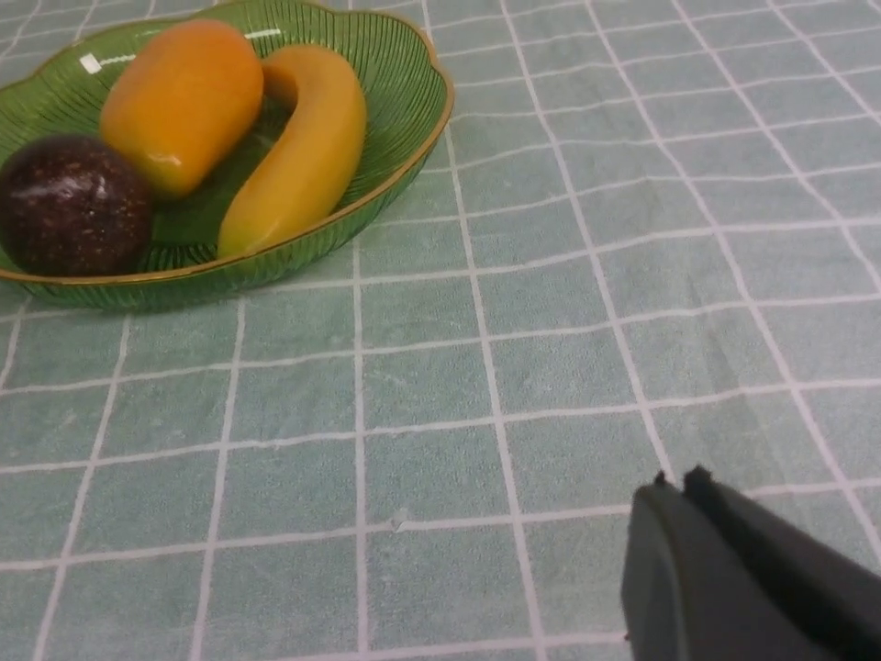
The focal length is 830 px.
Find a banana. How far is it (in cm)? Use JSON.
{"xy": [288, 196], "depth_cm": 33.2}
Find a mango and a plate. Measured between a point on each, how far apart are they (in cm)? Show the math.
Mango: pixel (182, 104), depth ≈ 37.6 cm
Plate: pixel (51, 102), depth ≈ 44.8 cm
Difference in the image plane ≈ 8.8 cm
Depth difference = 44.8 - 37.6 = 7.2 cm
Straight-line distance = sqrt(difference in the image plane^2 + depth difference^2) = sqrt(8.8^2 + 7.2^2) = 11.4 cm
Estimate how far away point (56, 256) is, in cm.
32.4
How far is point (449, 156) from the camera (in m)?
0.404
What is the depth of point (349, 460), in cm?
27.9
